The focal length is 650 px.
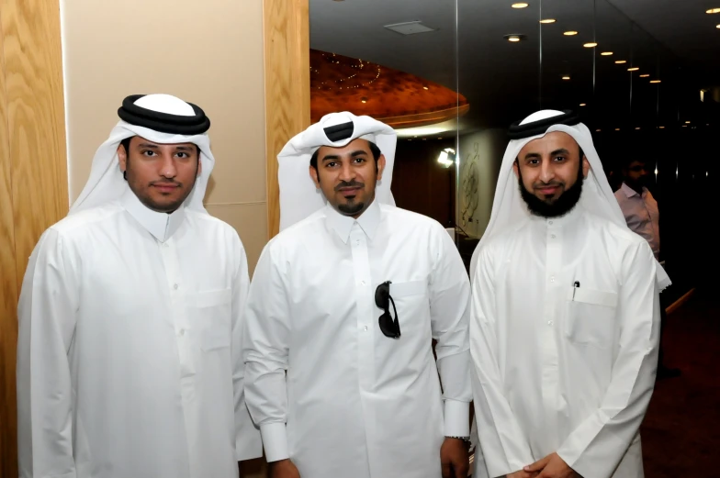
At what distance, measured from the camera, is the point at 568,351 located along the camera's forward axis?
6.84 ft

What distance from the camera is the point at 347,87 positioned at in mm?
3092

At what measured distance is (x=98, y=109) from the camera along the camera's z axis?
6.85 ft

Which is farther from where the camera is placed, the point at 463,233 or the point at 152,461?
the point at 463,233

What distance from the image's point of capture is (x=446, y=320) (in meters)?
2.22

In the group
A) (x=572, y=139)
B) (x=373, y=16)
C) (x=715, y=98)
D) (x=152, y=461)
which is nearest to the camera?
(x=152, y=461)

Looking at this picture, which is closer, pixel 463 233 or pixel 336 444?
pixel 336 444

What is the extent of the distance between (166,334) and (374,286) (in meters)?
0.65

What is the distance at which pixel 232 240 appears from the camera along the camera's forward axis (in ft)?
7.05

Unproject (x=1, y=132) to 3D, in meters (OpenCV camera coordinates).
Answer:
(-0.98, -0.29, 1.79)

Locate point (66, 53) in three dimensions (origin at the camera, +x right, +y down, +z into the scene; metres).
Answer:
(-0.90, -0.57, 2.00)

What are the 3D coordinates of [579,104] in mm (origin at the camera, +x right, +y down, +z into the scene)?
(1781, -1098, 5320)

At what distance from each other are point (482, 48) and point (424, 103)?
872 millimetres

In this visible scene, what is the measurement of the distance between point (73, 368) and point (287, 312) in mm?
649

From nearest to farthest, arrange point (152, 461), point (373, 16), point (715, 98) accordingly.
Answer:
point (152, 461) < point (373, 16) < point (715, 98)

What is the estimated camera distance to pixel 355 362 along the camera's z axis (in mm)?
2047

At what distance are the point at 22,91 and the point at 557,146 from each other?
1.65m

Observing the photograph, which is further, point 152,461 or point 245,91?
point 245,91

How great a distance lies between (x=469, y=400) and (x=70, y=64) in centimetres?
168

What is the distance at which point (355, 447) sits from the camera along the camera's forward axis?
2.06m

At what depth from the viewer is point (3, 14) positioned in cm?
177

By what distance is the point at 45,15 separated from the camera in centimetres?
190

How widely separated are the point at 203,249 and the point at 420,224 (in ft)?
2.38
